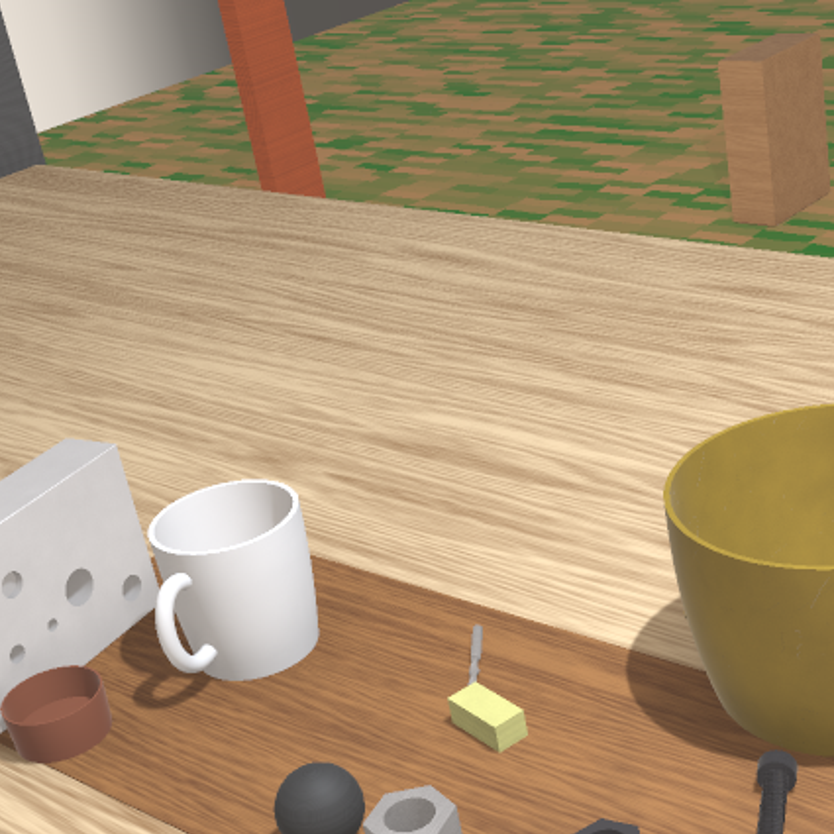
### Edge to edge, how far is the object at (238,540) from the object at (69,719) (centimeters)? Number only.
4

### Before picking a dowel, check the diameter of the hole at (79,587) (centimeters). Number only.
2

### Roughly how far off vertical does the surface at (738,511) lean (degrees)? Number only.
5

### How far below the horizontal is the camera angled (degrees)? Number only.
24

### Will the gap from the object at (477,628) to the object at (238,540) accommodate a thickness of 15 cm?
No

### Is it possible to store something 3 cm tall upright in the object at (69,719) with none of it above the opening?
No

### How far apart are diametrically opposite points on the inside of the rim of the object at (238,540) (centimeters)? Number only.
8

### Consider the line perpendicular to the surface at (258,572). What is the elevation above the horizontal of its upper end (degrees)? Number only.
2

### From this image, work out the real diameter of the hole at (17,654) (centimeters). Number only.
1

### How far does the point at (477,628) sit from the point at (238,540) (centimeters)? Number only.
16

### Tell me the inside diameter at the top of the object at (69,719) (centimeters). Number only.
5

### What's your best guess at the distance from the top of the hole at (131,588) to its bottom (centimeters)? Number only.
1

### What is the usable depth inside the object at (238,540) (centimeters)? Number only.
8

